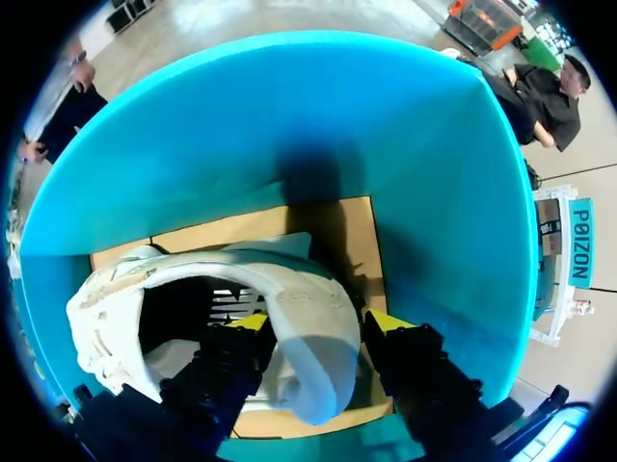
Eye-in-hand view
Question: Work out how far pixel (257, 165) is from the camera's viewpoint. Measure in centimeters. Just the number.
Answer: 8.6

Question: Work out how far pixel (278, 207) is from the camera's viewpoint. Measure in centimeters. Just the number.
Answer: 16.1

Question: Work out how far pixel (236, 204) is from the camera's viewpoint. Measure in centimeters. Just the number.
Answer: 13.1

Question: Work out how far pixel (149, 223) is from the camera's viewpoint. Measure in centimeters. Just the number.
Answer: 11.4

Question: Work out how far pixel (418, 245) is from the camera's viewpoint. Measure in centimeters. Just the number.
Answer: 11.1

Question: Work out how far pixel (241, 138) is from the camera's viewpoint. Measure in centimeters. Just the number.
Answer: 6.2

